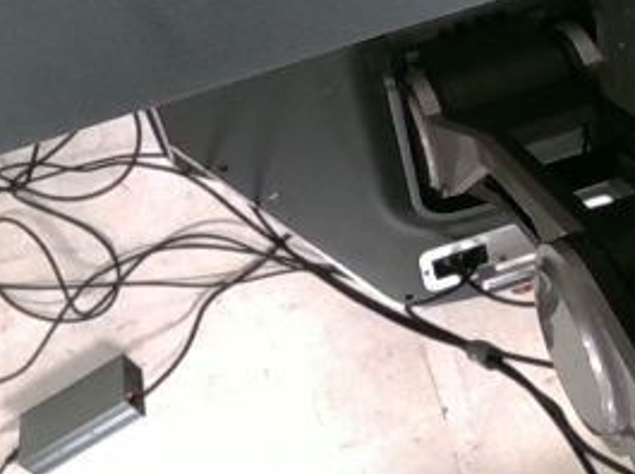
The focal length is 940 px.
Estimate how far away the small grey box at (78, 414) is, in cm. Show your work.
Physical span ≈ 9.0 cm
Edges: (65, 391), (94, 441)
Span in the image = √((94 - 65)² + (441 - 391)²) = 58 px
Depth = focal length × physical span / span in the image = 940 × 9.0 / 58 = 145.9 cm
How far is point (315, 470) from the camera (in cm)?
167.9
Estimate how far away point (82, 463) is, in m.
1.564
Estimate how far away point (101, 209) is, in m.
1.279
